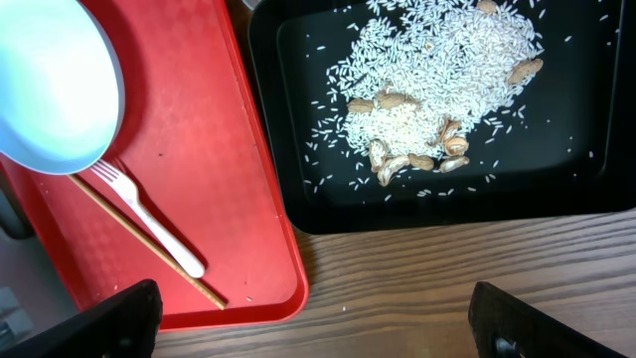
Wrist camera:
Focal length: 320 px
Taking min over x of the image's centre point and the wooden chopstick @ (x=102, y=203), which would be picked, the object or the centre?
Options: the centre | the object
the object
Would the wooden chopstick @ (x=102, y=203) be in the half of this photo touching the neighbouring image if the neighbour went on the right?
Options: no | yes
no
